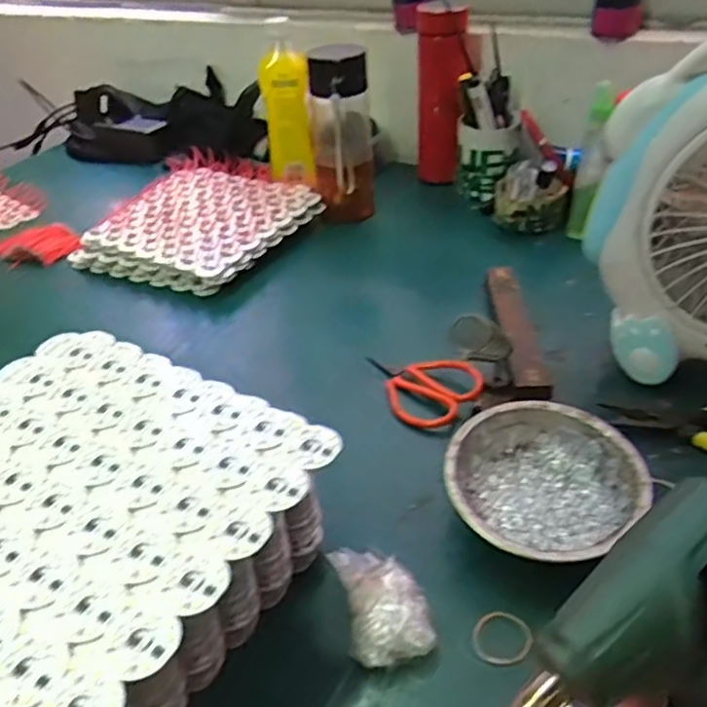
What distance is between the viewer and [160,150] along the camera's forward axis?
103.4 cm

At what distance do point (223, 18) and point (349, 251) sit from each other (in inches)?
20.23

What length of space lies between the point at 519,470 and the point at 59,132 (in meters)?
1.028

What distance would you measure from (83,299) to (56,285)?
0.136ft

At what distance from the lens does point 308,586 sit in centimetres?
42.7

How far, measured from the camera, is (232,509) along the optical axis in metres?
0.314

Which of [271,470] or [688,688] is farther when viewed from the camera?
[271,470]

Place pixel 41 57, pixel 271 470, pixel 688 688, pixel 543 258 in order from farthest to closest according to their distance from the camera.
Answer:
pixel 41 57 → pixel 543 258 → pixel 271 470 → pixel 688 688

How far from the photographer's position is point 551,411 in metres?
0.470

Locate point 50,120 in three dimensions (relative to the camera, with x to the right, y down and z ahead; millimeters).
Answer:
(-540, -415, 1155)

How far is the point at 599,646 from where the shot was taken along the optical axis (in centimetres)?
20.3

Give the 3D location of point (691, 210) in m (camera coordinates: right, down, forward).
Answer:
(0.239, -0.101, 0.458)

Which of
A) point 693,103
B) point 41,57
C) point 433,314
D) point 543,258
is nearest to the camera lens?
point 693,103

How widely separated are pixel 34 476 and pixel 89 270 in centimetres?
49.5

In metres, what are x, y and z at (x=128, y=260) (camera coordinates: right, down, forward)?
(-0.260, -0.107, 0.749)

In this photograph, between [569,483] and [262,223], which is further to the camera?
[262,223]

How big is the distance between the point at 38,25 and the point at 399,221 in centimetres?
87.1

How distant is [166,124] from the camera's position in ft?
3.370

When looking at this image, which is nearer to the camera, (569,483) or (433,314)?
(569,483)

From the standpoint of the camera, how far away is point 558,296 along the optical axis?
0.635 metres

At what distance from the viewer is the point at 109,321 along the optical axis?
2.498 ft

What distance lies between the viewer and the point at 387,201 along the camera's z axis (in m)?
0.836

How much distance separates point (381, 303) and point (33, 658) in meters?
0.584
